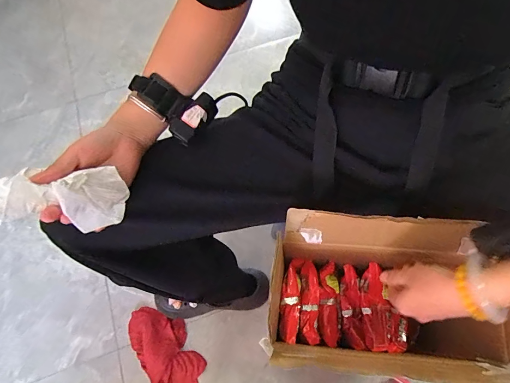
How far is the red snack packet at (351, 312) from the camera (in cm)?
56.0
